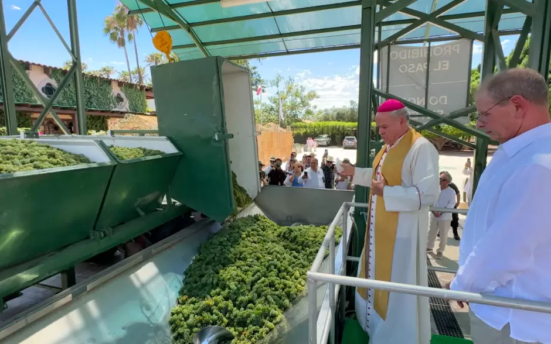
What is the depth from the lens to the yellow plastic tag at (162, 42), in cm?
422.3
